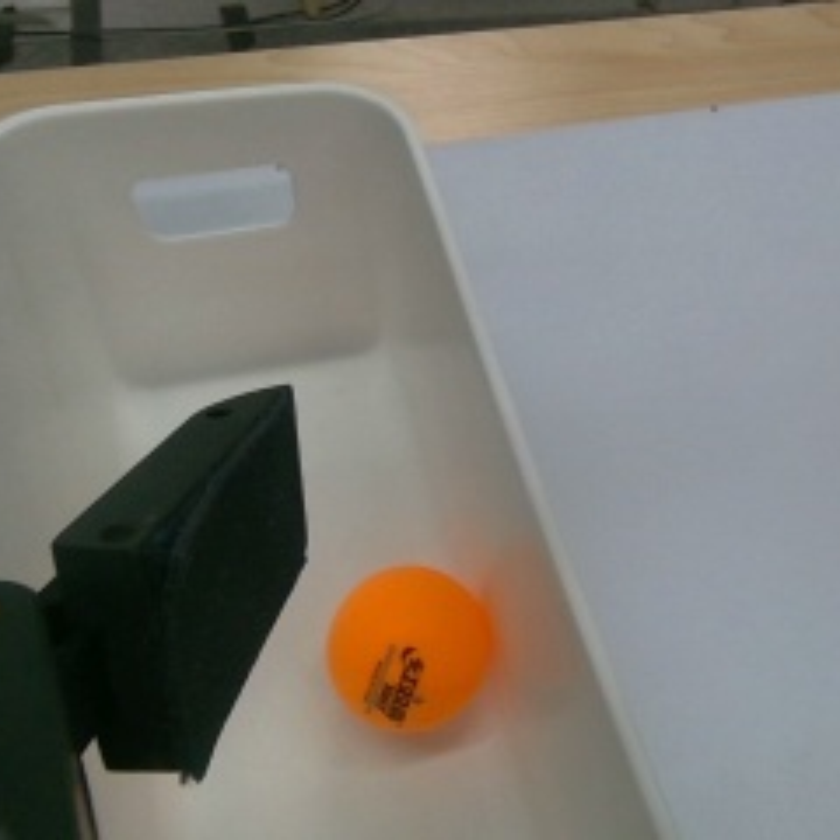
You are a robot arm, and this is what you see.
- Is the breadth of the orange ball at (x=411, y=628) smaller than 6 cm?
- yes
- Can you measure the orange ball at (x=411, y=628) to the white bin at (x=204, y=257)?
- 11.9 cm
